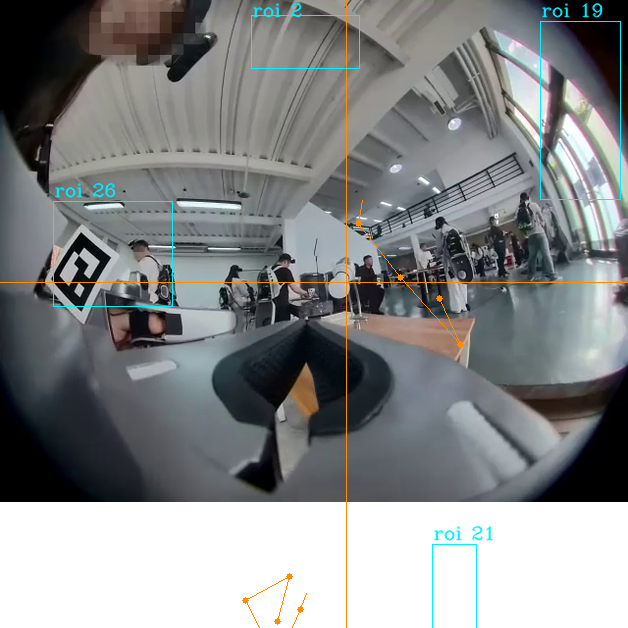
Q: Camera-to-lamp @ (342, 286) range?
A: 0.34 m or so.
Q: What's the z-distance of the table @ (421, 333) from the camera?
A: Maybe 0.66 m.
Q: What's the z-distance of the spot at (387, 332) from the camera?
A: Approximately 0.81 m.
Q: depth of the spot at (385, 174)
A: Depth: 6.69 m.
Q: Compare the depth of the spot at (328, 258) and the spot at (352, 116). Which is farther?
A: That would be the spot at (328, 258).
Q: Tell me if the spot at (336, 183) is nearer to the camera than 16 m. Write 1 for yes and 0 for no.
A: 1
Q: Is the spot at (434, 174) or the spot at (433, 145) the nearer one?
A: Closer: the spot at (433, 145)
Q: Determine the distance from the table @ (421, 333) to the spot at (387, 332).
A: Straight line: 0.21 m.
